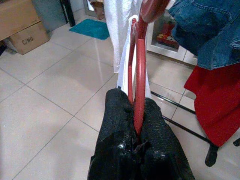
sensor-to-point <230, 163> distance: 77.5 cm.
direct distance point <230, 163>–point <165, 41>: 97.2 cm.
depth to point <165, 41>: 131.7 cm.
